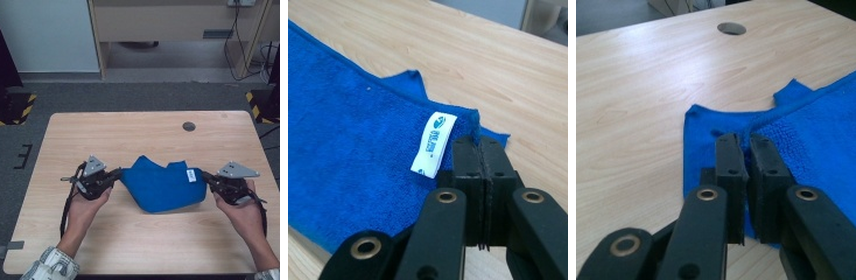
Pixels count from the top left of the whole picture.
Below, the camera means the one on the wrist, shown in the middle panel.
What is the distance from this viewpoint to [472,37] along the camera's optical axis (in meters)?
0.410

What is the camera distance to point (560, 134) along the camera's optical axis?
0.258 metres

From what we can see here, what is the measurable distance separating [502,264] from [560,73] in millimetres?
279

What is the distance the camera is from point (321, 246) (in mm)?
188

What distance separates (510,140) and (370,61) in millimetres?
226

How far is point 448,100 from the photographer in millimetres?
300

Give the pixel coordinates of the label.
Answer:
(433,143)

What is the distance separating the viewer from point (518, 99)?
0.299m

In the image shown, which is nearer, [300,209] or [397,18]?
[300,209]

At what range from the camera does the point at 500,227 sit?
0.078 metres

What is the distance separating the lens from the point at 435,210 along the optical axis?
0.064 metres

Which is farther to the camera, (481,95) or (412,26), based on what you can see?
(412,26)

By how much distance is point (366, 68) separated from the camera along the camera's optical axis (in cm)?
35.0

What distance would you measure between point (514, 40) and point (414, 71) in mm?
196

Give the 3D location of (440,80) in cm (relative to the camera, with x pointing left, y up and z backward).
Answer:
(-1.6, 7.6, -32.7)

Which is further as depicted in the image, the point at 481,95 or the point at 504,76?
the point at 504,76

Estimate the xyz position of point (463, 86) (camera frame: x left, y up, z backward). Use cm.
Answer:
(-4.6, 6.7, -31.9)

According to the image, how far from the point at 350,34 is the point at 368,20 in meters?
0.060
